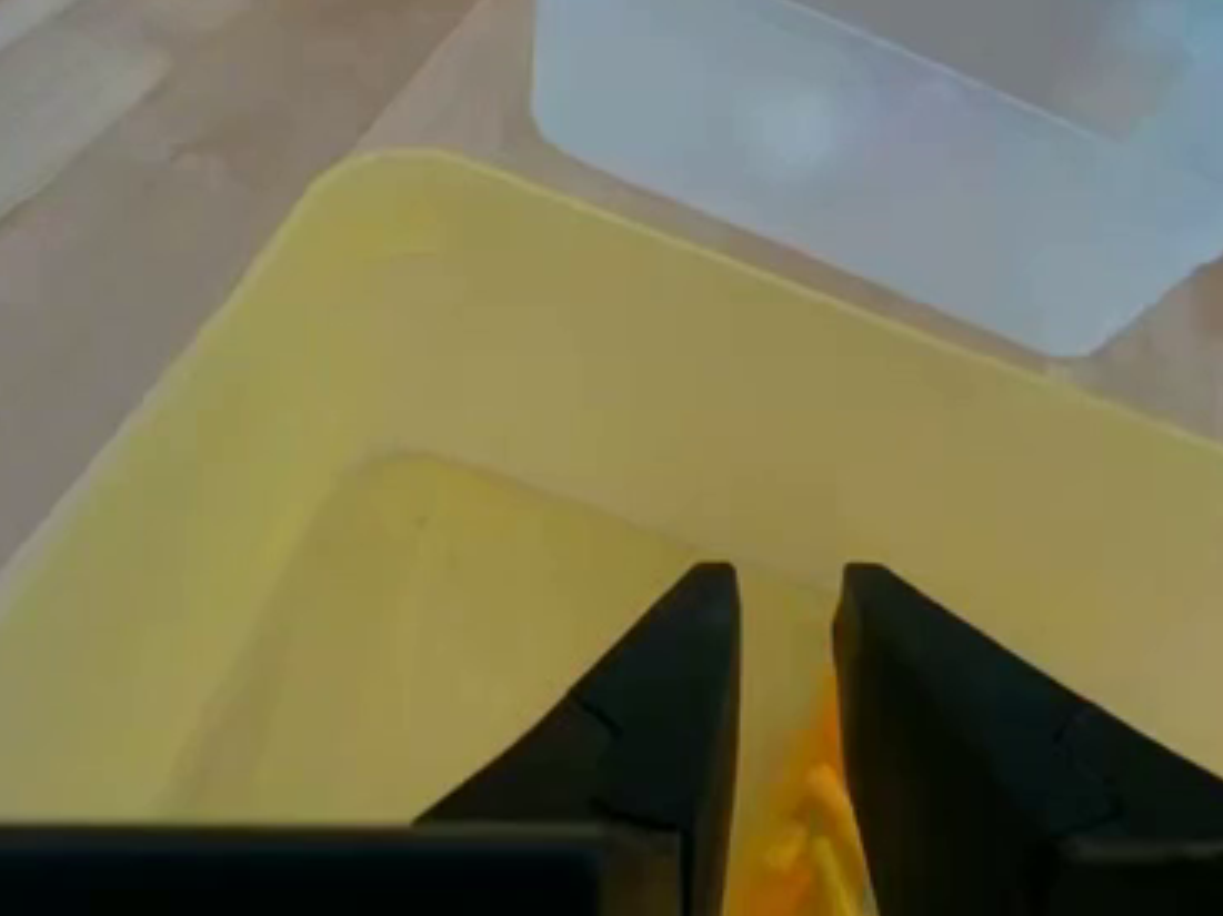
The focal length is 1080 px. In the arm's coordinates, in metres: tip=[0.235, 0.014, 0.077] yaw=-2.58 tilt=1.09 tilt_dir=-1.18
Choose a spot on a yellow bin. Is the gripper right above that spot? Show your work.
Yellow bin: pixel (501, 408)
Going straight down, the gripper lands at: (576, 901)
Gap right in the image ≈ -0.025 m
Gap up in the image ≈ 0.086 m
Image right, in the arm's axes = (cos(yaw), sin(yaw)) = (cos(-2.58), sin(-2.58)) = (-0.846, -0.533)
Image up, in the arm's axes = (-sin(yaw), cos(yaw)) = (0.533, -0.846)
Move = gap right · image right + gap up · image up = -0.025 · (-0.846, -0.533) + 0.086 · (0.533, -0.846) = (0.067, -0.059) m
New position = tip + move = (0.235, 0.014) + (0.067, -0.059) = (0.302, -0.045) m
Distance to move = √(0.067² + (-0.059)²) = 0.089 m
Lined up (within 0.02 m)? 0.089 ≥ 0.02, so no
